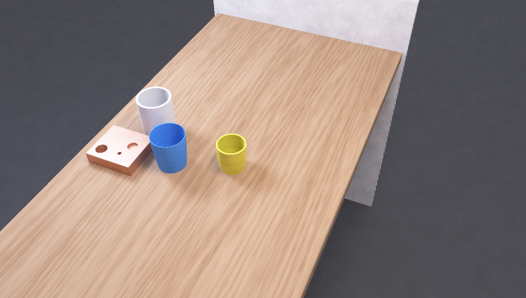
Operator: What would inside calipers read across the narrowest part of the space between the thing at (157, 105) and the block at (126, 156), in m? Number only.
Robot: 0.007
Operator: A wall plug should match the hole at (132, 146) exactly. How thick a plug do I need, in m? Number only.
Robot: 0.022
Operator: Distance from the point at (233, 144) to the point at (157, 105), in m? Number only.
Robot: 0.204
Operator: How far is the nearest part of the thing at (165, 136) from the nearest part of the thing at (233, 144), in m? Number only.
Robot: 0.060
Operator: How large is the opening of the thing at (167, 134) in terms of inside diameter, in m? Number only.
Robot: 0.069
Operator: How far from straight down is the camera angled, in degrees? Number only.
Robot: 46
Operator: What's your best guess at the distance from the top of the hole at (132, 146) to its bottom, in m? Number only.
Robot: 0.007
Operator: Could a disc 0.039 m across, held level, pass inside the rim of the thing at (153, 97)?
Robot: Yes.
